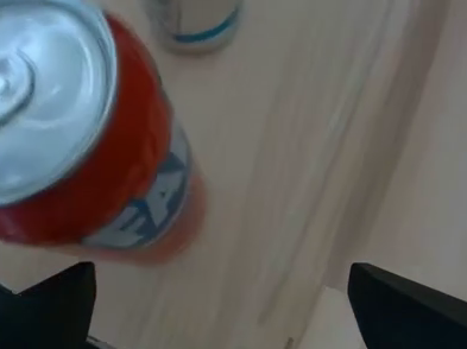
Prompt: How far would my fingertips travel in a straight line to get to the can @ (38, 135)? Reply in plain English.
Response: The can @ (38, 135) sits 0.064 m from the gripper's fingertips.

